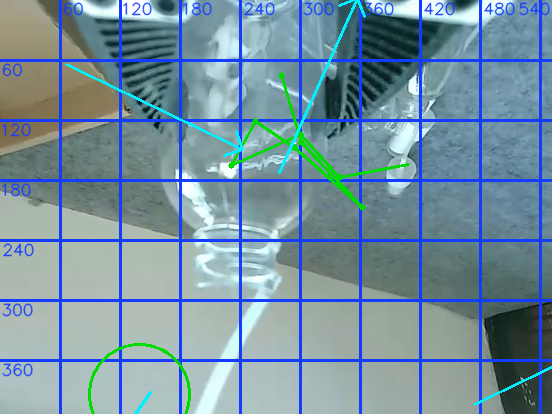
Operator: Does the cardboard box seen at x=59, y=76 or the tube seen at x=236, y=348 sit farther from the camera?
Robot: the tube
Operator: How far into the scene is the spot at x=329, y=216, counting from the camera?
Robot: 432 millimeters
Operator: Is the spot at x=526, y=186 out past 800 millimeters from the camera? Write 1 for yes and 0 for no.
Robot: 0
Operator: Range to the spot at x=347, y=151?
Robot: 334 millimeters
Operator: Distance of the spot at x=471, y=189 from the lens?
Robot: 374 millimeters
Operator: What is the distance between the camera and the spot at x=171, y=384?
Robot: 414 millimeters
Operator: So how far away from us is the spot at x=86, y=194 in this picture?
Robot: 415 millimeters
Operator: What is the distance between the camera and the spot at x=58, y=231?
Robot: 428 millimeters
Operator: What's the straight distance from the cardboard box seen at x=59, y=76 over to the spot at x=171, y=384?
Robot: 316 millimeters
